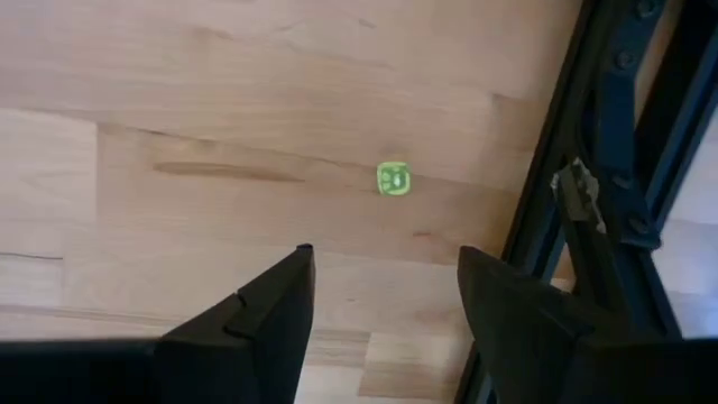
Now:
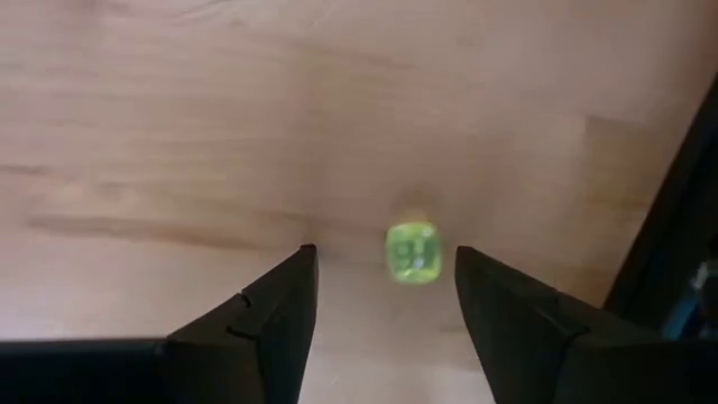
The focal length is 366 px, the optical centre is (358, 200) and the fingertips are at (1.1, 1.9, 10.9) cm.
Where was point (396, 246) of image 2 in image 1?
[383, 175]
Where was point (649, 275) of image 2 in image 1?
[537, 192]
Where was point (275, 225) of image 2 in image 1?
[309, 165]
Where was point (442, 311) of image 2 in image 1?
[413, 219]
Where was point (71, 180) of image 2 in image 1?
[182, 138]
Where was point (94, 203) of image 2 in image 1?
[197, 153]
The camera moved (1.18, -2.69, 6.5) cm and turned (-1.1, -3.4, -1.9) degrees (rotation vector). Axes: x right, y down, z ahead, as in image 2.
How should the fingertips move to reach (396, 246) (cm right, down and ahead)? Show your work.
In image 1: (383, 175)
Lens distortion: small
Corrected for the turn = (383, 175) rotated by (1.1, 3.4, 1.9) degrees = (406, 169)
Disparity in y = 169 - 246 = -77 px
Pixels from centre = 169 - 200 = -31 px
Depth = (focal length * move down - pixels from centre * move ahead) / disparity = (366 * (-2.69) - (-31) * 6.5) / (-77) = (-984.54 - (-201.5)) / (-77) = -783.04 / (-77) = 10.2 cm
Right of the camera = (x - centre x) * depth / focal length = (396 - 358) * 10.2 / 366 = 1.1 cm
Down from the camera = (y - centre y) * depth / focal length = (246 - 200) * 10.2 / 366 = 1.3 cm
From the fingertips = (right, down, depth) - fingertips = (1.1, 1.3, 10.2) - (1.1, 1.9, 10.9) = (0.0, -0.6, -0.7) cm
Would the fingertips close on that exact spot? yes
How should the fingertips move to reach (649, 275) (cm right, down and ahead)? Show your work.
In image 1: (537, 192)
Lens distortion: small
Corrected for the turn = (537, 192) rotated by (1.1, 3.4, 1.9) degrees = (565, 191)
Disparity in x = 565 - 649 = -84 px
Pixels from centre = 565 - 358 = 207 px
Depth = (focal length * move right - pixels from centre * move ahead) / disparity = (366 * 1.18 - 207 * 6.5) / (-84) = (431.88 - 1345.5) / (-84) = -913.62 / (-84) = 10.9 cm
Right of the camera = (x - centre x) * depth / focal length = (649 - 358) * 10.9 / 366 = 8.7 cm
Down from the camera = (y - centre y) * depth / focal length = (275 - 200) * 10.9 / 366 = 2.2 cm
From the fingertips = (right, down, depth) - fingertips = (8.7, 2.2, 10.9) - (1.1, 1.9, 10.9) = (7.6, 0.3, 0.0) cm
Would the fingertips close on that exact spot? no
